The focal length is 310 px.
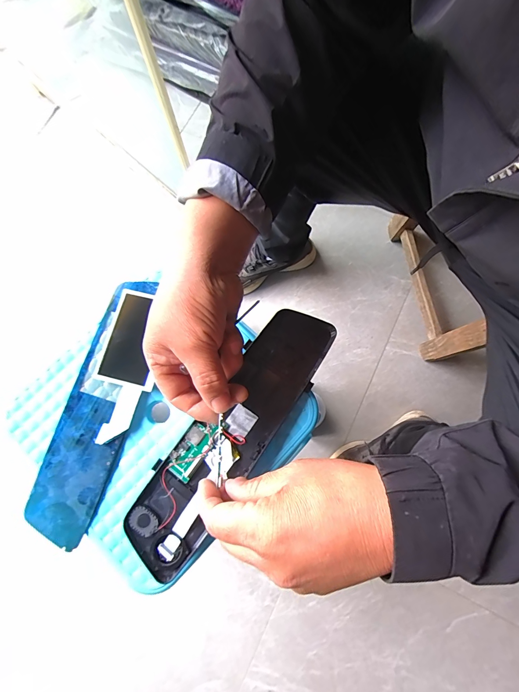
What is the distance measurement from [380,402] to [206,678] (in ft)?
2.32

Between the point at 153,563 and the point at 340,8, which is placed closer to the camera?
the point at 340,8

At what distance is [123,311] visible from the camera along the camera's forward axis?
1.177 feet

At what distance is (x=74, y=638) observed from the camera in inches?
27.18

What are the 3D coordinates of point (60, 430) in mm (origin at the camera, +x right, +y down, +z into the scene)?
(-210, 89, 331)

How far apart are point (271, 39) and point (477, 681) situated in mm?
1136

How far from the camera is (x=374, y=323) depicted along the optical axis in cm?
83.4

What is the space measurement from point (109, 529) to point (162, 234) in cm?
95.2

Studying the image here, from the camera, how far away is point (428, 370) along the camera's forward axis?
807mm

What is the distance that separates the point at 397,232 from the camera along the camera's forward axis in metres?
0.83

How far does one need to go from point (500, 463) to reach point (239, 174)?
0.875 ft

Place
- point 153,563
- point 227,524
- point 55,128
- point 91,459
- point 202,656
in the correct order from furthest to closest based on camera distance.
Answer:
point 55,128 > point 202,656 > point 91,459 > point 153,563 > point 227,524

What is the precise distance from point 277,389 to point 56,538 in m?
0.26

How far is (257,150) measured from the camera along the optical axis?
253 mm

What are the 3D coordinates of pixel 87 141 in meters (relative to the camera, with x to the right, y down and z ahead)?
(-0.568, -0.675, 1.037)

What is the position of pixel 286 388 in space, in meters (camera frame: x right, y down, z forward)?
(0.029, 0.046, 0.336)

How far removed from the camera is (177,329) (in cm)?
23.9

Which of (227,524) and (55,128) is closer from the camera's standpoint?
(227,524)

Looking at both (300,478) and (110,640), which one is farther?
(110,640)

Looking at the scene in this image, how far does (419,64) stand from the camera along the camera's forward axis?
0.31 meters

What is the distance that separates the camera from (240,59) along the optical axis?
242 millimetres

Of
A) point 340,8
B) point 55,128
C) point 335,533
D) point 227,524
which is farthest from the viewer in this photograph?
point 55,128

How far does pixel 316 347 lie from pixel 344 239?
2.104 feet
